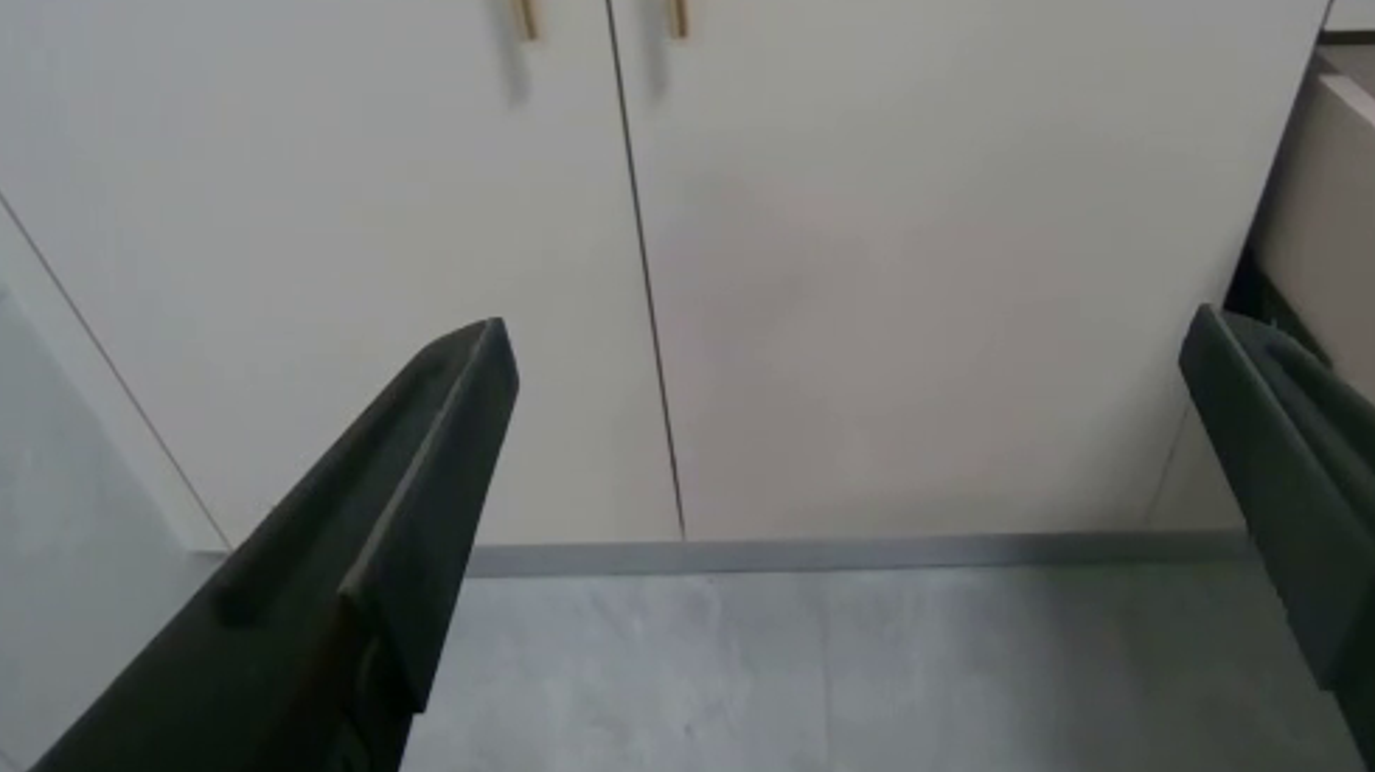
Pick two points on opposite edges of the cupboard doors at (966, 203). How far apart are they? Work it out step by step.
Actual span ≈ 38.4 cm
Opposite edges: (644, 203), (1252, 203)
Span in the image = 1252 - 644 = 608 px
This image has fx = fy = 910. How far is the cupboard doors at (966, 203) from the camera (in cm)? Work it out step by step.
Depth = focal length × actual span / span in the image = 910 × 38.4 / 608 = 57.5 cm
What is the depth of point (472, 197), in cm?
55.7
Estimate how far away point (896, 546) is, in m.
0.848
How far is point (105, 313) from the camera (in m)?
0.609
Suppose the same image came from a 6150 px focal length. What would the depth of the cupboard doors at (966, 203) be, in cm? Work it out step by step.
Depth = focal length × actual span / span in the image = 6150 × 38.4 / 608 = 388.4 cm
